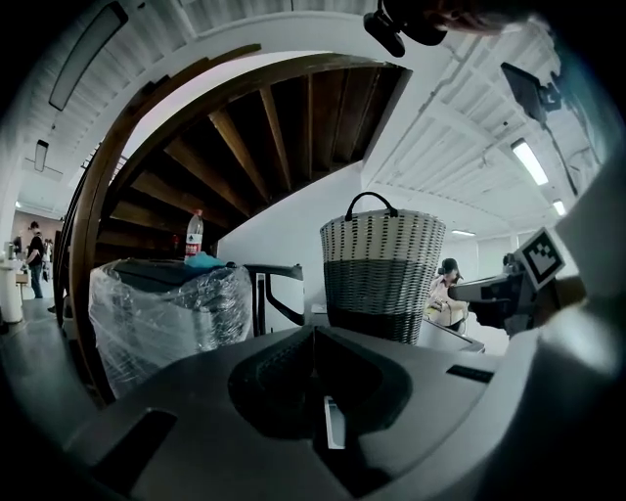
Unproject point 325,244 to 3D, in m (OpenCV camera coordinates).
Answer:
(0.049, -0.029, 0.521)

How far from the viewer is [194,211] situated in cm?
102.0

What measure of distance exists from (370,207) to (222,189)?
99.42 inches

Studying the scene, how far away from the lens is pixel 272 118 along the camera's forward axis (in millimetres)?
707

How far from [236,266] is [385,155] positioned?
1824 mm

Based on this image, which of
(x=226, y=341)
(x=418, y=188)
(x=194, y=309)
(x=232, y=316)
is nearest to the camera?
(x=194, y=309)

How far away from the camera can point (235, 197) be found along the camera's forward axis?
127.4cm

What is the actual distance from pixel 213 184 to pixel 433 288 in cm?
246.4

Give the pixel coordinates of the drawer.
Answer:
(335, 427)

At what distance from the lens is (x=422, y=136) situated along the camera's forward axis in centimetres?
118.2

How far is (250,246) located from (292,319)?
1014mm

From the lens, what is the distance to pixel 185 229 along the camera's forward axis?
44.27 inches

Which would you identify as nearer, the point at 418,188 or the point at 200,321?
the point at 200,321

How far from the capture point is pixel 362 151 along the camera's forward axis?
1590mm

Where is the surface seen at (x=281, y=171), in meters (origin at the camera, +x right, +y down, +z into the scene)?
(-0.277, -0.744, 1.247)

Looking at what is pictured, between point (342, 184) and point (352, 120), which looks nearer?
point (352, 120)

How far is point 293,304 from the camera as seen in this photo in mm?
1167

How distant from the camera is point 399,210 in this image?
0.344 m
